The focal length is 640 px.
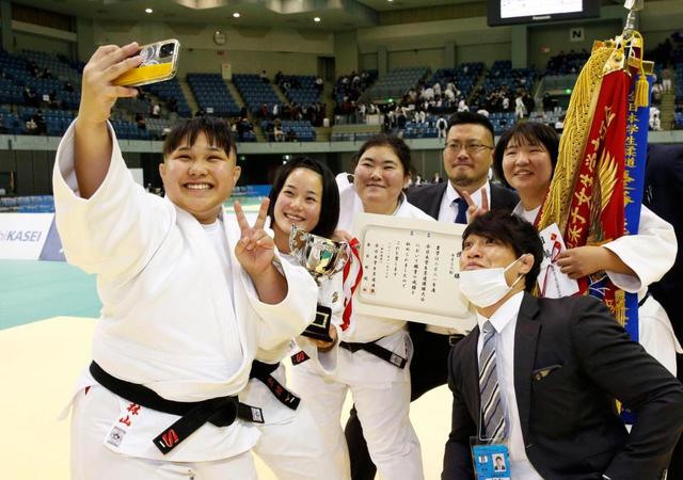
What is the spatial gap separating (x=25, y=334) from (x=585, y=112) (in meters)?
5.22

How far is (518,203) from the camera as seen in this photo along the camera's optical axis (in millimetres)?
2713

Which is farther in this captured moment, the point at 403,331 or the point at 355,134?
the point at 355,134

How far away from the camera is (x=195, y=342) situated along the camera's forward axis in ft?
5.29

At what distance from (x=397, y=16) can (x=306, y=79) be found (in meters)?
4.72

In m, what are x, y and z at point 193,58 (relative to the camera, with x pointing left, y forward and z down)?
(6.27, 27.05, -7.72)

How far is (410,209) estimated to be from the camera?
2627 mm

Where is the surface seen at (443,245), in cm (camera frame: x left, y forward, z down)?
(-38, 236, 2)

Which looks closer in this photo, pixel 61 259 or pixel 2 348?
pixel 2 348

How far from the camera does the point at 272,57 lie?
2811 cm

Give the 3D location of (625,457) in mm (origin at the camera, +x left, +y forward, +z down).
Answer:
(-709, 1589, 541)

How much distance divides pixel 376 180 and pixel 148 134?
66.1ft

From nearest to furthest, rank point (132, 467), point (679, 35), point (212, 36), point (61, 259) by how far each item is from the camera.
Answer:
point (132, 467) → point (61, 259) → point (679, 35) → point (212, 36)

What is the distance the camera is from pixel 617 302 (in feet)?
6.91

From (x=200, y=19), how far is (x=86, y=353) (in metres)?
23.2

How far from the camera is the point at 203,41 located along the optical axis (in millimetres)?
26938

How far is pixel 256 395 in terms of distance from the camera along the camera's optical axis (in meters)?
1.94

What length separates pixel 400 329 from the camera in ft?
8.37

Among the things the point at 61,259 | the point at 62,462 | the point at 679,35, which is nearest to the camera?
the point at 62,462

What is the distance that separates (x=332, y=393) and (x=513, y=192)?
3.99 ft

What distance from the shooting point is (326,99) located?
2861cm

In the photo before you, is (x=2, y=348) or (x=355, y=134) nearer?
(x=2, y=348)

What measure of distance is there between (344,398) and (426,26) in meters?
25.7
